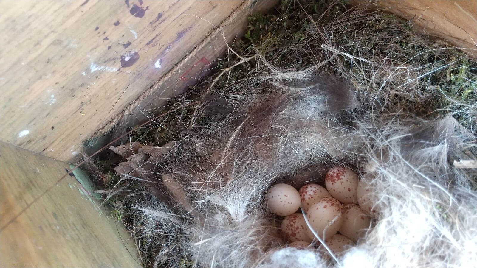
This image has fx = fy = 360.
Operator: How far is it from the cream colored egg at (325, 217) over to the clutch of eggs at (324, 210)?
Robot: 0.1 inches
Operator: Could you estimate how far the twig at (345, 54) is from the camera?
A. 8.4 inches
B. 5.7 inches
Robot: B
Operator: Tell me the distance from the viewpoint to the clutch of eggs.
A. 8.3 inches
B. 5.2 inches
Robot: B
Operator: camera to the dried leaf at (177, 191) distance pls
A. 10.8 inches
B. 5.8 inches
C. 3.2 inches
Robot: B
